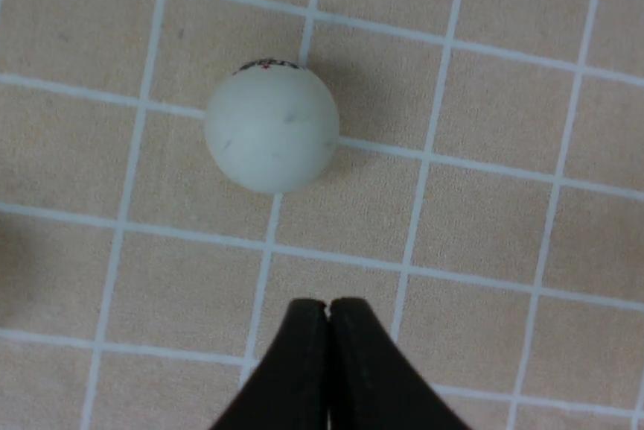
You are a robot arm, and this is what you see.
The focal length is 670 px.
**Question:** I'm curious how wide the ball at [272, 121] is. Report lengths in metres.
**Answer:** 0.04m

